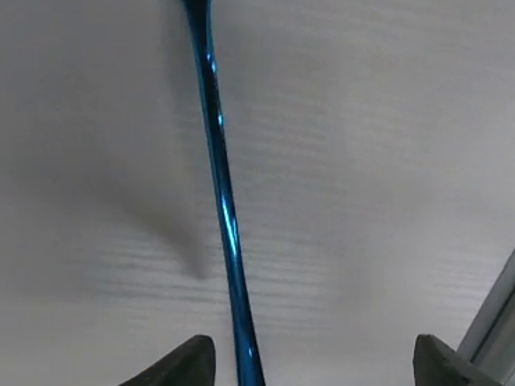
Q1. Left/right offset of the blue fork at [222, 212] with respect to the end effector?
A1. Left: 2.4 cm.

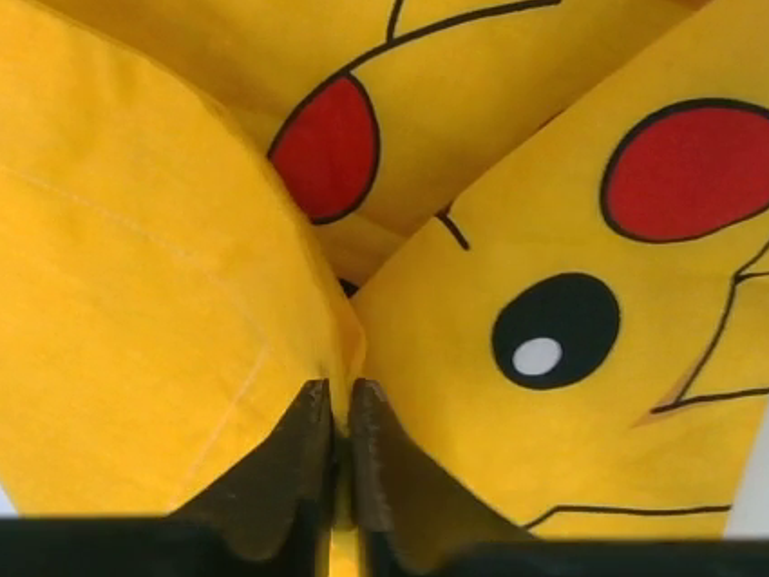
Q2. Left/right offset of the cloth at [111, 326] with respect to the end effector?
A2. Left: 6.6 cm.

